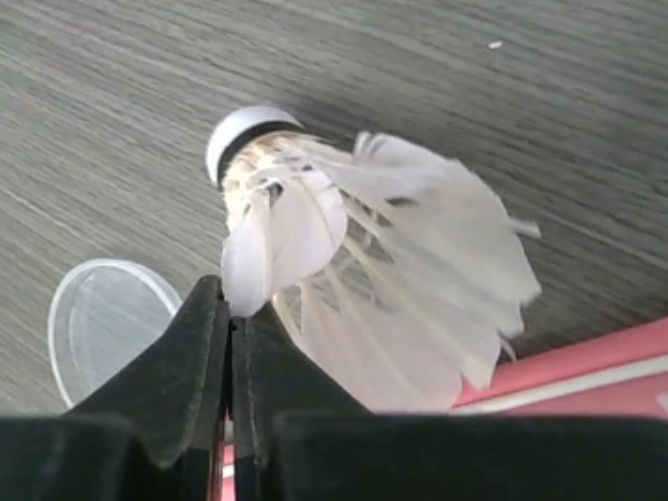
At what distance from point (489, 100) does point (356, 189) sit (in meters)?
0.045

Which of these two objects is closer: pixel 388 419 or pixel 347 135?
pixel 388 419

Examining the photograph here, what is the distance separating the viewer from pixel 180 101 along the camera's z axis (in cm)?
21.5

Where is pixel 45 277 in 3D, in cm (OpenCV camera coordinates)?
(-10.5, 1.0, 25.8)

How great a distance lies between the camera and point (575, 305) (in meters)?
0.171

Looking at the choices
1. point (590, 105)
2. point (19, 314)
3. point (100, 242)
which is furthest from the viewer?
point (19, 314)

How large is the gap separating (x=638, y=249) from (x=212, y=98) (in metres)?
0.118

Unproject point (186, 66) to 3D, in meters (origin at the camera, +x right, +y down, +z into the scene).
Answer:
(-0.044, -0.055, 0.212)

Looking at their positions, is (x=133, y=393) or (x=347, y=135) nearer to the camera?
(x=133, y=393)

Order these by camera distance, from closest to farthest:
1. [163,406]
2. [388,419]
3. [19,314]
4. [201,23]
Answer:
[388,419] < [163,406] < [201,23] < [19,314]

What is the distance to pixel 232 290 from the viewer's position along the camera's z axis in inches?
5.13

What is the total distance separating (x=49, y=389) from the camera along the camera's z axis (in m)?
0.267

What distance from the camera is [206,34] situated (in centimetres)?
20.7

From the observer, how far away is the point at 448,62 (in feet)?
0.575

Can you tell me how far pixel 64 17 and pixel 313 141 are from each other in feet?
0.405

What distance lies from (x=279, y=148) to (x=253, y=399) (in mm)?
84

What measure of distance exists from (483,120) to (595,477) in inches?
5.75

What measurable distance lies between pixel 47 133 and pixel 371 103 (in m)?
0.125

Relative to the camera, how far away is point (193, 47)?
0.210m

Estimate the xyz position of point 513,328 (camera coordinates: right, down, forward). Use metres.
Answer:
(0.039, 0.017, 0.168)

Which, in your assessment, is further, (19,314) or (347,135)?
(19,314)

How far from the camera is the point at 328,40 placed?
0.620ft

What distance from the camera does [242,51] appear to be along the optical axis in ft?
0.664
